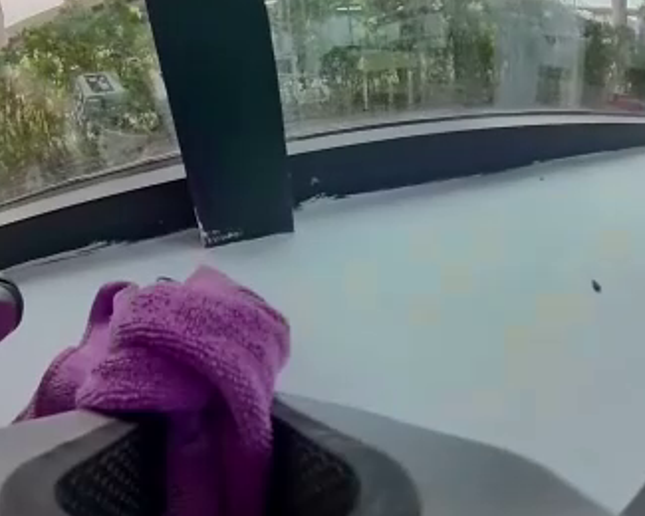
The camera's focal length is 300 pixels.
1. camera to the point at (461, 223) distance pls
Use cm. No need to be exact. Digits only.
24
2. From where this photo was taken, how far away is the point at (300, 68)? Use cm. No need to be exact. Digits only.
30
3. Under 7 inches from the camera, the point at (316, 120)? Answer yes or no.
No
